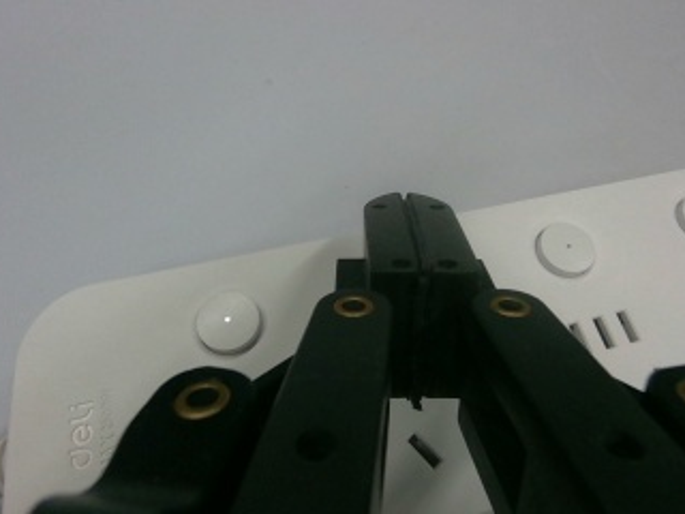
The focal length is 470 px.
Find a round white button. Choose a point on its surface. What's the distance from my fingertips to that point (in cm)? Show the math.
Where the fingertips would meet: pixel (412, 265), depth ≈ 11.2 cm
Round white button: pixel (564, 240), depth ≈ 12.1 cm
Ahead = object depth - fingertip depth = 12.1 - 11.2 = 0.9 cm
Right of the fingertips ≈ 4.0 cm
Down from the fingertips ≈ -0.6 cm
Total distance = √(ahead² + right² + down²) = √(0.9² + 4.0² + (-0.6)²) = 4.1 cm
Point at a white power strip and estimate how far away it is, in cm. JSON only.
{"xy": [671, 260], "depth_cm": 12.2}
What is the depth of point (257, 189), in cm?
16.2
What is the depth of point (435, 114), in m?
0.181
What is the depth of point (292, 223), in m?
0.156
